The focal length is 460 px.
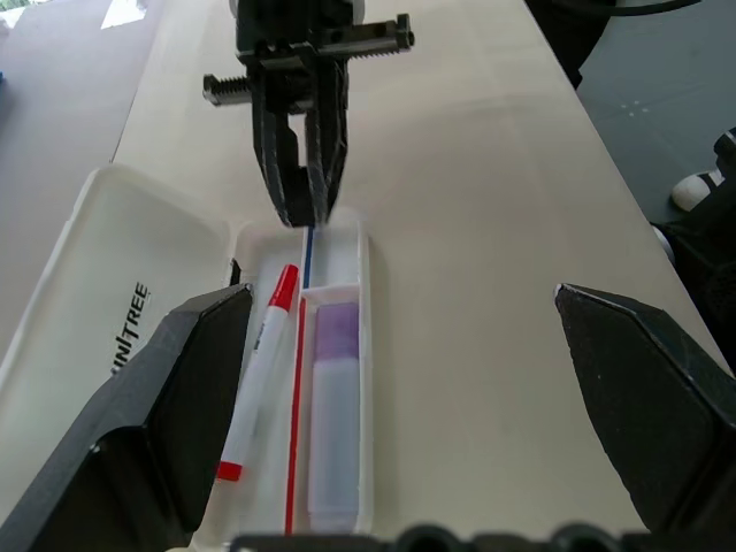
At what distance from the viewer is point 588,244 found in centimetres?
27.0

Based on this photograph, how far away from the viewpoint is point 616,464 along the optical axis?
0.081m

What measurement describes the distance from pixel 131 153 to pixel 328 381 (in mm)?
302

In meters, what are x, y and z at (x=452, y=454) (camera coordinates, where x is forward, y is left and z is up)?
(0.222, -0.043, -0.086)

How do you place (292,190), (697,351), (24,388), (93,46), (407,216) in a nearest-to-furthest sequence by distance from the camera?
(697,351)
(24,388)
(292,190)
(407,216)
(93,46)

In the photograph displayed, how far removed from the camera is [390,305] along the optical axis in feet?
0.894

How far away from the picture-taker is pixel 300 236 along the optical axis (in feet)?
1.008

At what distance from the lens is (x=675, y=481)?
6.7 centimetres

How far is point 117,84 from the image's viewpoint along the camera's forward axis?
47.7cm

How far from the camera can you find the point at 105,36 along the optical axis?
21.48 inches

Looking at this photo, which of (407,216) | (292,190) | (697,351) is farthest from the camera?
(407,216)

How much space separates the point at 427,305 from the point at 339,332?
0.056 meters

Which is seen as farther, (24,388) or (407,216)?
(407,216)

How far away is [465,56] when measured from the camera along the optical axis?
0.396m

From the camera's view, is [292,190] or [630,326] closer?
[630,326]

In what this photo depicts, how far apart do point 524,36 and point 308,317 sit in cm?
32.3

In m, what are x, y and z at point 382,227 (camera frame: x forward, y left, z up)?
(0.305, -0.011, 0.035)

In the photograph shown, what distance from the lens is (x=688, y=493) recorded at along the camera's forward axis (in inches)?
2.56

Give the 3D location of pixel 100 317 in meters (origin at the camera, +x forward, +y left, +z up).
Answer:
(0.226, 0.133, -0.019)

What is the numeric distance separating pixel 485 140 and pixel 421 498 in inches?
9.69

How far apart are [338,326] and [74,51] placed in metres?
0.531

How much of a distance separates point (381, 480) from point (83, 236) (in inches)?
7.73
